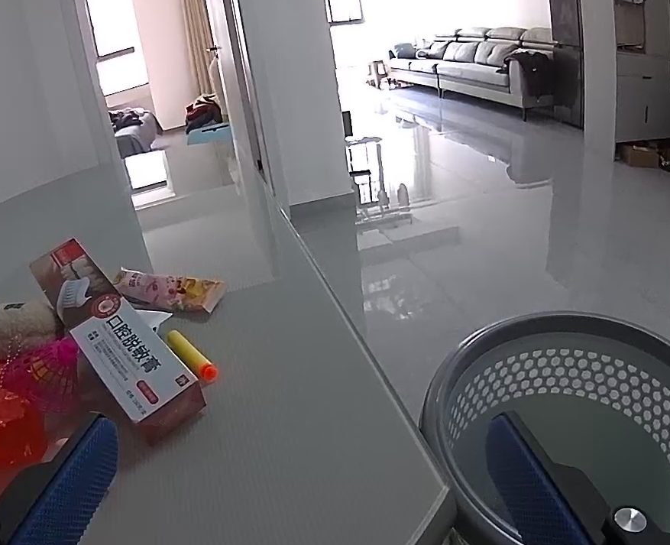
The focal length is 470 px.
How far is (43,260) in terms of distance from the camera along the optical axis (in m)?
0.364

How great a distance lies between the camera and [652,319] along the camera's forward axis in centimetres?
145.5

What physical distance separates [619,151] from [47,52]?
3.743 metres

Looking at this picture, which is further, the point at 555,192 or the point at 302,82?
the point at 555,192

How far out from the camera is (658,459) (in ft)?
1.093

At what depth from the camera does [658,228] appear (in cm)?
205.6

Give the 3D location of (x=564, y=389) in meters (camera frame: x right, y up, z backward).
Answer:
(0.231, -0.113, -0.419)

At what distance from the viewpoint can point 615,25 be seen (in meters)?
2.564

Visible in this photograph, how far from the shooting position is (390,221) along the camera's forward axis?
2.390m

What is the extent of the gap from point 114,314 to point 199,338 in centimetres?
9.1

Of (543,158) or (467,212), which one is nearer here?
(467,212)

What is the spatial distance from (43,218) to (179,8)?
18.217ft

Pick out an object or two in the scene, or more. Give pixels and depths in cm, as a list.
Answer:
- perforated grey waste basket (590, 387): 40.5 cm

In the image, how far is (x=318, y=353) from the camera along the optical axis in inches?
14.30

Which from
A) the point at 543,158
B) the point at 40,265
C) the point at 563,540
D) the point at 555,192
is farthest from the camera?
the point at 543,158

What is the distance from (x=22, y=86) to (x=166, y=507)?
219.6cm

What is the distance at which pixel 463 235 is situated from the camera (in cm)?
217.8

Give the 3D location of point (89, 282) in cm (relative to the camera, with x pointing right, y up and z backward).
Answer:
(-20.1, -0.6, -34.9)
